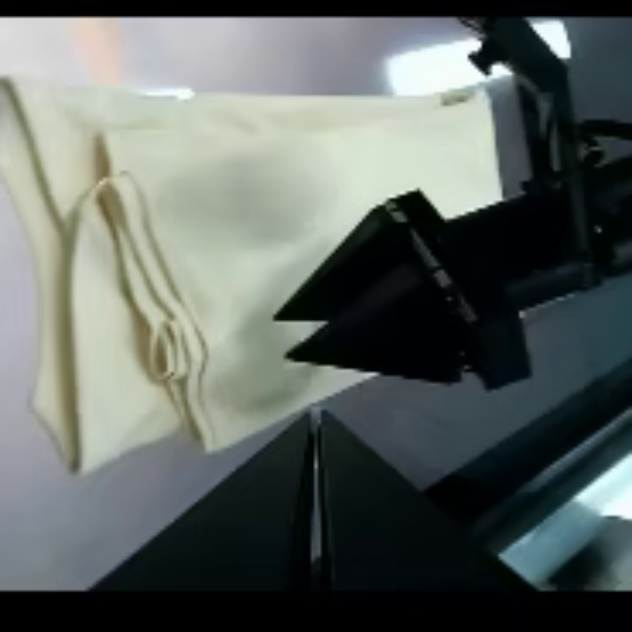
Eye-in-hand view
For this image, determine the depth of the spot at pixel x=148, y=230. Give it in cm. Roughly 46.5 centimeters from the viewpoint.
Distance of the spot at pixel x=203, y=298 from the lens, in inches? It's about 19.0 inches away.
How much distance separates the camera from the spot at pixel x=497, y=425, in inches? It's roughly 25.2 inches from the lens.
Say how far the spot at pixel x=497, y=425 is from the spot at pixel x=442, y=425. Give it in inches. That's roughly 2.4 inches.
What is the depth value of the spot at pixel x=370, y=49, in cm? I'd say 58.3 centimeters.
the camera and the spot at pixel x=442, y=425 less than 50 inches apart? Yes
